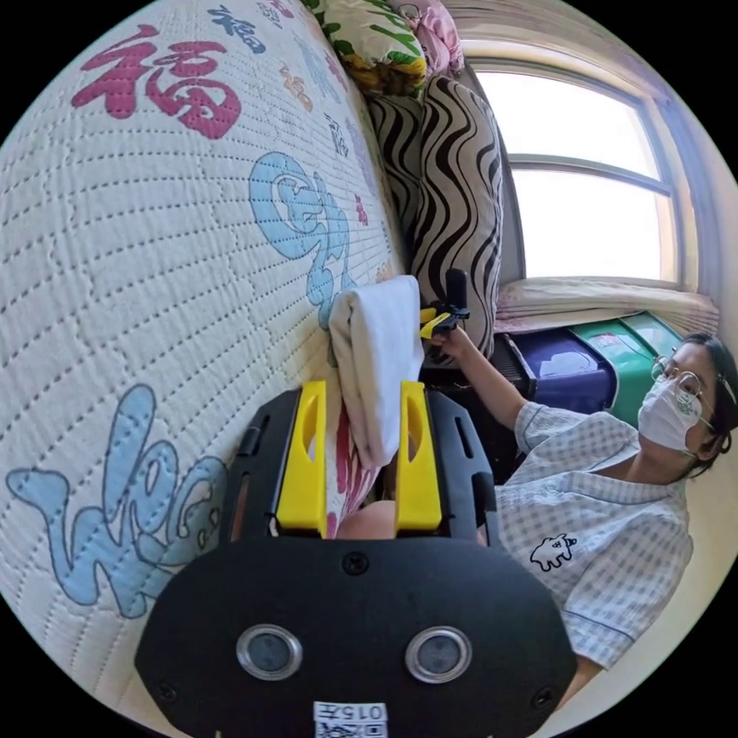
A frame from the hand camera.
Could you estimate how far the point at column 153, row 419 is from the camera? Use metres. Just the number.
0.063
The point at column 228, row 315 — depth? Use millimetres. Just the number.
103
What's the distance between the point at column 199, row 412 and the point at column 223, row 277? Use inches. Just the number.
2.5
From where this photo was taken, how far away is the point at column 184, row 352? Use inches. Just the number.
3.1
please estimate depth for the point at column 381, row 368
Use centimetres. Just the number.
20.1
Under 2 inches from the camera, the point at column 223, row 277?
No.
